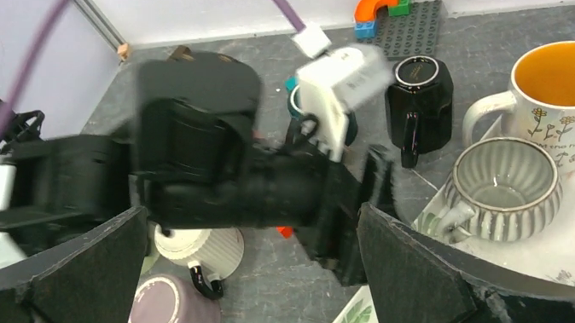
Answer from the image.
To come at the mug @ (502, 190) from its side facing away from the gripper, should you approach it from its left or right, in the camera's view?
right
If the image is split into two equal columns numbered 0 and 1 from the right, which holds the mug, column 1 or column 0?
column 0
